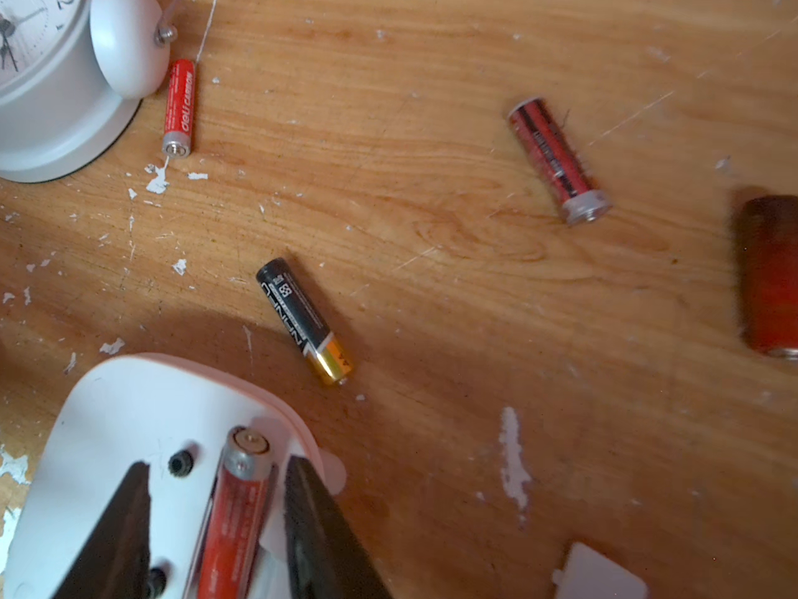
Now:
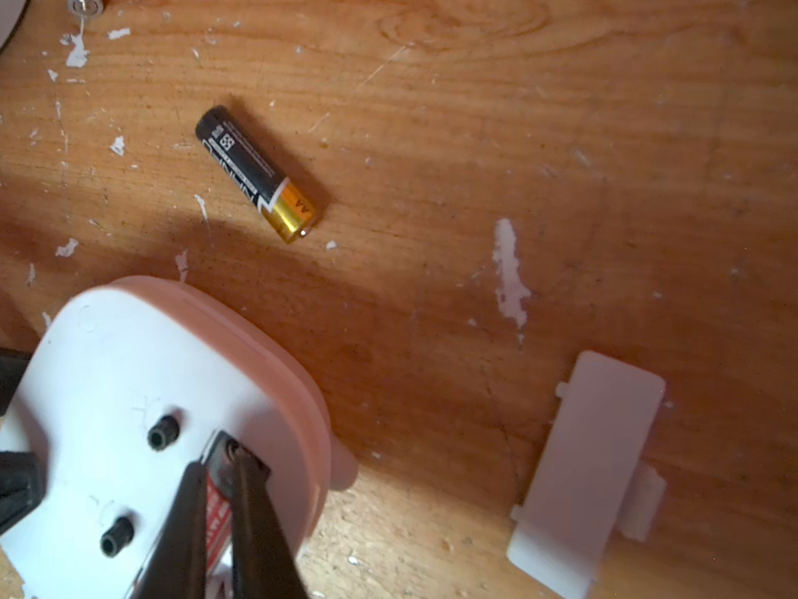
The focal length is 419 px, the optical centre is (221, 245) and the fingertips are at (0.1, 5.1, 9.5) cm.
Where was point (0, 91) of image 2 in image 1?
[80, 194]
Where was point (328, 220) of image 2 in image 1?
[359, 375]
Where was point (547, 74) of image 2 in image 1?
[544, 296]
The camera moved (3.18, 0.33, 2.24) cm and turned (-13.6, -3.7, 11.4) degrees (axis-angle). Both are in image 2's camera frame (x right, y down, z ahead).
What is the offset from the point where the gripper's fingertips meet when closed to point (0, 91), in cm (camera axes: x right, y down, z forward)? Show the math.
Same point in image 1: (80, 194)
Lens distortion: small
Without the rotation = (80, 194) rotated by (13.6, 3.7, -11.4) degrees = (86, 119)
Disparity in x = 86 − 0 = 86 px
Pixels from centre = 86 − 221 = -135 px
Depth = (focal length × move right − pixels from centre × move ahead) / disparity = (419 × 3.18 − (-135) × 2.24) / 86 = (1332.42 − (-302.4)) / 86 = 1634.82 / 86 = 19.0 cm
Right of the camera ≈ -10.0 cm
Down from the camera ≈ -6.5 cm
From the fingertips = (right, down, depth) − fingertips = (-10.0, -6.5, 19.0) − (0.1, 5.1, 9.5) = (-10.1, -11.6, 9.5) cm
If I closed now, would that point be between the fingertips? no
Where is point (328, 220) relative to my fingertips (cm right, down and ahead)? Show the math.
Same point in image 1: (359, 375)
Lens distortion: small
Without the rotation = (359, 375) rotated by (13.6, 3.7, -11.4) degrees = (397, 242)
Disparity in x = 397 − 328 = 69 px
Pixels from centre = 397 − 221 = 176 px
Depth = (focal length × move right − pixels from centre × move ahead) / disparity = (419 × 3.18 − 176 × 2.24) / 69 = (1332.42 − 394.24) / 69 = 938.18 / 69 = 13.6 cm
Right of the camera = (x − centre x) × depth / focal length = (328 − 221) × 13.6 / 419 = 3.5 cm
Down from the camera = (y − centre y) × depth / focal length = (220 − 245) × 13.6 / 419 = -0.8 cm
From the fingertips = (right, down, depth) − fingertips = (3.5, -0.8, 13.6) − (0.1, 5.1, 9.5) = (3.4, -5.9, 4.1) cm
If I closed now, would that point be between the fingertips? no
